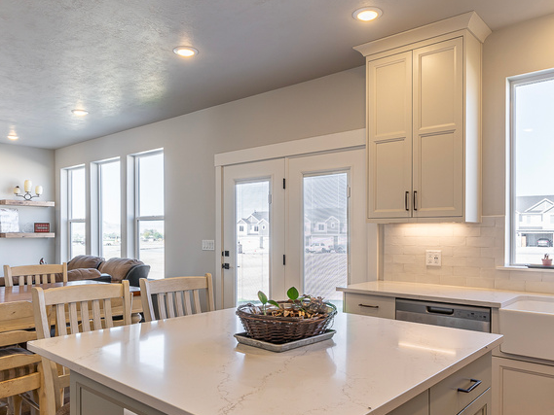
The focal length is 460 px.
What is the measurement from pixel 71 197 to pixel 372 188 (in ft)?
18.5

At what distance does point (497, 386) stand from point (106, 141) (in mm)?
5664

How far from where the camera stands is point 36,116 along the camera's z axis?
544 cm

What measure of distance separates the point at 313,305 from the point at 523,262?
2075mm

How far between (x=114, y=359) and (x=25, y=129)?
5.77m

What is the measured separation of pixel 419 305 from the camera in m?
2.78

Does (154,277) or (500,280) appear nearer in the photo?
(500,280)

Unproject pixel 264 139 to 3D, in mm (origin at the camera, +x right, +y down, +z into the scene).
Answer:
(-120, -635, 4451)

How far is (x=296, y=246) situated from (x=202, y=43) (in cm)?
181

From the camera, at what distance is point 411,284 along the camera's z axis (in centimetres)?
335

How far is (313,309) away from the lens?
161cm

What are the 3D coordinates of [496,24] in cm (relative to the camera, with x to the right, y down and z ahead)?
(142, -118, 308)

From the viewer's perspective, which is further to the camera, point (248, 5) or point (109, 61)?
point (109, 61)

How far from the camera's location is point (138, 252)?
605 centimetres

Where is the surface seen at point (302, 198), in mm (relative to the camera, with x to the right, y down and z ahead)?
(222, -67, 4085)

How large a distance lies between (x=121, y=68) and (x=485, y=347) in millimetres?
3447

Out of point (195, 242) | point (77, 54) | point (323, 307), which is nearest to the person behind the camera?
point (323, 307)

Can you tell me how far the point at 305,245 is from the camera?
403 centimetres

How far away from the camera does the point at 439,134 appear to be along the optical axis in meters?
3.03

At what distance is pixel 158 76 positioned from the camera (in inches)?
159

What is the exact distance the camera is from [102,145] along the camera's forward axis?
655 cm

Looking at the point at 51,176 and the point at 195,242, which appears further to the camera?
the point at 51,176

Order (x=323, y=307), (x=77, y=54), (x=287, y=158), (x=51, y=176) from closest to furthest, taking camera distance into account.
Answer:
(x=323, y=307) < (x=77, y=54) < (x=287, y=158) < (x=51, y=176)
